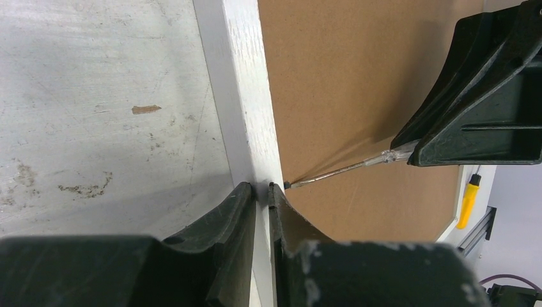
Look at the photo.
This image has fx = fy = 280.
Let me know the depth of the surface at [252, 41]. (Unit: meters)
0.129
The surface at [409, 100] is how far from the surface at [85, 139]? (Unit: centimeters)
26.5
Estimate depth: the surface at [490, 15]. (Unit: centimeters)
19.3
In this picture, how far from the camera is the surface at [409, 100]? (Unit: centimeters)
26.6
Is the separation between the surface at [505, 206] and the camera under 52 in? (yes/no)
yes
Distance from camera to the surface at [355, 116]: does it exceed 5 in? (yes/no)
yes
